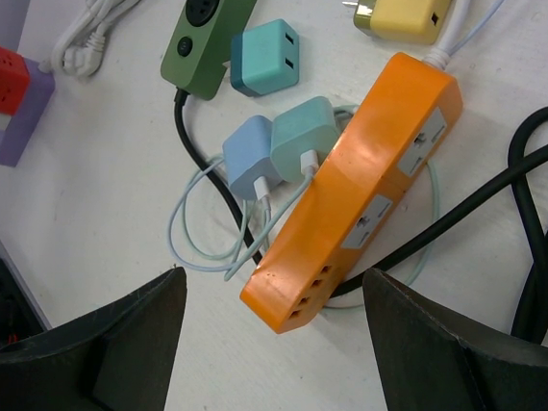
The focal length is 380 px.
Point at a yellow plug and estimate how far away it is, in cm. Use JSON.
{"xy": [399, 18], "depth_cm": 20.3}
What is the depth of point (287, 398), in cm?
26.5
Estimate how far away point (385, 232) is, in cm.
22.9
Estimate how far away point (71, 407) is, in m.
0.070
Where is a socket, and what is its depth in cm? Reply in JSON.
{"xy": [196, 57], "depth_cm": 28.6}
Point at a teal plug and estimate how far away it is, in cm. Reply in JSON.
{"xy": [305, 129], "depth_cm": 21.1}
